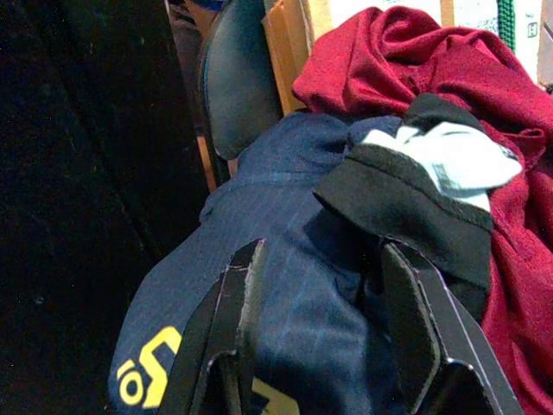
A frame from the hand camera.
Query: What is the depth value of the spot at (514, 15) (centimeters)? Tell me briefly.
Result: Estimated at 30.8 centimeters.
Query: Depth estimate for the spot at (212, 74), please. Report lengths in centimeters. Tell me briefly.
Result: Estimated at 38.0 centimeters.
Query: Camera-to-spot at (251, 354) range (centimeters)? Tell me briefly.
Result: That's 8.2 centimeters.
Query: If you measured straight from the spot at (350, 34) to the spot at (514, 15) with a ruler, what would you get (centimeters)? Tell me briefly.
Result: Roughly 19.7 centimeters in a straight line.
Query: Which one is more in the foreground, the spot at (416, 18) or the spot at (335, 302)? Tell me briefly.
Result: The spot at (335, 302), by the look of it.
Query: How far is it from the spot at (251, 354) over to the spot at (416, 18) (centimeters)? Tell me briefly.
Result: Around 20.9 centimeters.
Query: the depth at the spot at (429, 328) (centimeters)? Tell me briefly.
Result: The camera is 7.3 centimeters from the spot at (429, 328).
